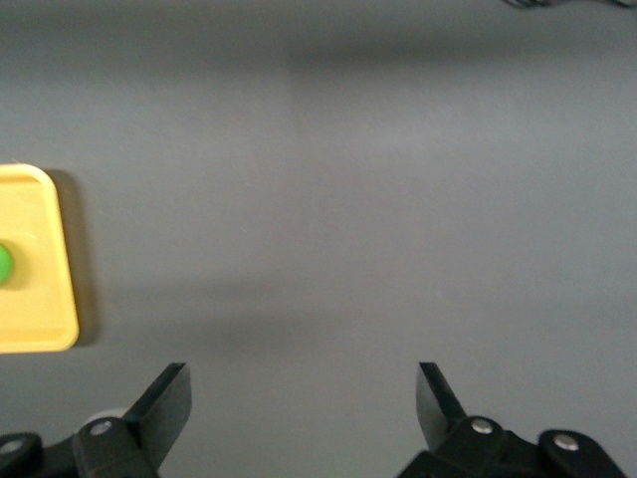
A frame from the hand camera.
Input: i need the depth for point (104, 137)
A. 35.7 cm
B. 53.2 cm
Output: B
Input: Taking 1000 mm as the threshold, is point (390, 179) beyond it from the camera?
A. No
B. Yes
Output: A
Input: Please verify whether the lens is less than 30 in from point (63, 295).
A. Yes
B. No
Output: A
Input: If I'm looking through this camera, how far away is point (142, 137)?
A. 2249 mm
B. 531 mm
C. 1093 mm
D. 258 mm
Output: B
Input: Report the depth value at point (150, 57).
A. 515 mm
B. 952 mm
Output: A
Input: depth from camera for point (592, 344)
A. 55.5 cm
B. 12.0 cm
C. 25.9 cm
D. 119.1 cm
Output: A
